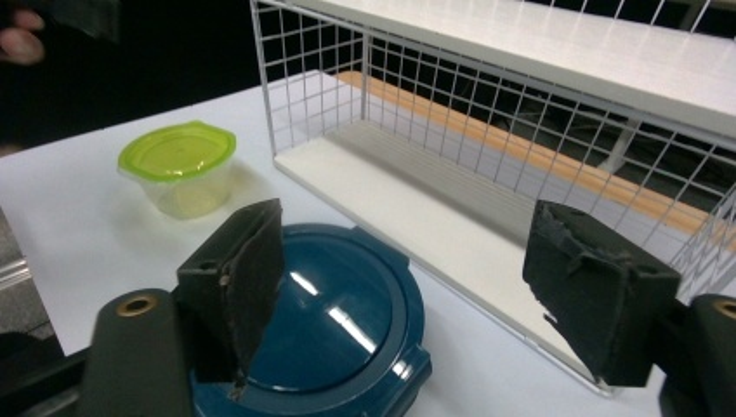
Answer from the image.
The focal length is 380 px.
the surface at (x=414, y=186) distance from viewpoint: 16.5 inches.
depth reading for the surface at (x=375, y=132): 20.0 inches.
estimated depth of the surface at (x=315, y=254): 10.2 inches.
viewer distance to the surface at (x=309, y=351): 8.0 inches.
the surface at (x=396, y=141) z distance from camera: 19.5 inches.
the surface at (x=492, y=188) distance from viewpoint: 16.6 inches.
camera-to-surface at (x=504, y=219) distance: 15.0 inches.
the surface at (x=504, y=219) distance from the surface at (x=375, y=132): 8.4 inches.
